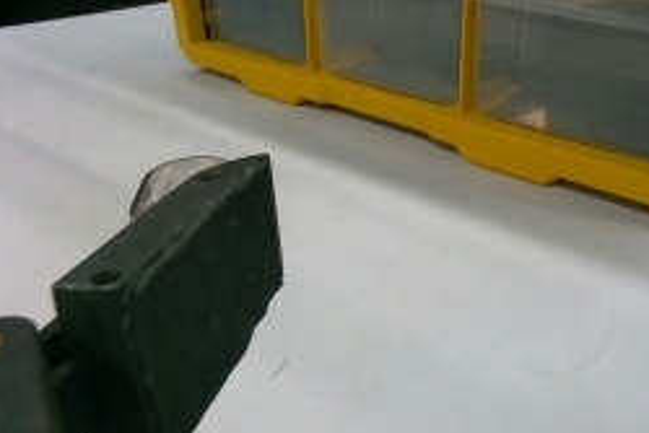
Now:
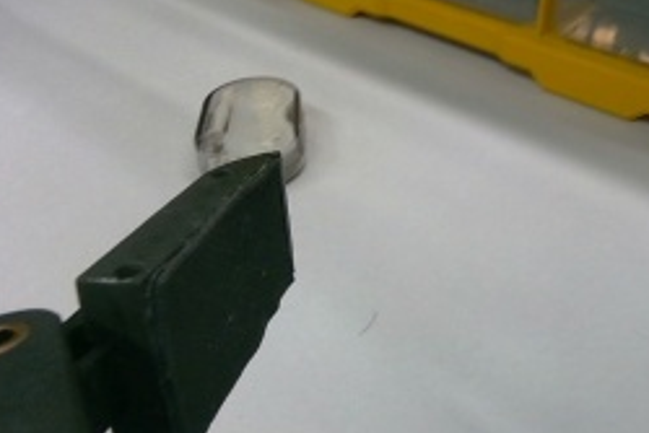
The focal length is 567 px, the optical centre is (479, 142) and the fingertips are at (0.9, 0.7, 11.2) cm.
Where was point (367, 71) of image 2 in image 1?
[305, 151]
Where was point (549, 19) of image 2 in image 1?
[469, 98]
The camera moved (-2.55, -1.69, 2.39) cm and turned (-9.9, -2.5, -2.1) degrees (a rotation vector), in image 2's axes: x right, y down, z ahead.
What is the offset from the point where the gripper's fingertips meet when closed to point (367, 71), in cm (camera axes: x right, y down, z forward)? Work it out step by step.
Same point in image 1: (305, 151)
Lens distortion: small
Without the rotation = (305, 151) rotated by (9.9, 2.5, 2.1) degrees = (331, 47)
Parallax in x = 331 - 367 = -36 px
Pixels from centre = 331 - 479 = -148 px
Depth = (focal length * move right - pixels from centre * move ahead) / parallax = (567 * (-2.55) - (-148) * 2.39) / (-36) = (-1445.85 - (-353.72)) / (-36) = -1092.13 / (-36) = 30.3 cm
Right of the camera = (x - centre x) * depth / focal length = (367 - 479) * 30.3 / 567 = -6.0 cm
Down from the camera = (y - centre y) * depth / focal length = (71 - 142) * 30.3 / 567 = -3.8 cm
Offset = (right, down, depth) - fingertips = (-6.0, -3.8, 30.3) - (0.9, 0.7, 11.2) = (-6.9, -4.5, 19.1) cm
Would closing now pinch that exact spot? no
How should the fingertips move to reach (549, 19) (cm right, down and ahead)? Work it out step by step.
Same point in image 1: (469, 98)
Lens distortion: small
Without the rotation = (469, 98) rotated by (9.9, 2.5, 2.1) degrees = (497, -3)
Parallax in x = 497 - 549 = -52 px
Pixels from centre = 497 - 479 = 18 px
Depth = (focal length * move right - pixels from centre * move ahead) / parallax = (567 * (-2.55) - 18 * 2.39) / (-52) = (-1445.85 - 43.02) / (-52) = -1488.87 / (-52) = 28.6 cm
Right of the camera = (x - centre x) * depth / focal length = (549 - 479) * 28.6 / 567 = 3.5 cm
Down from the camera = (y - centre y) * depth / focal length = (19 - 142) * 28.6 / 567 = -6.2 cm
Offset = (right, down, depth) - fingertips = (3.5, -6.2, 28.6) - (0.9, 0.7, 11.2) = (2.6, -6.9, 17.4) cm
Would closing now pinch that exact spot? no
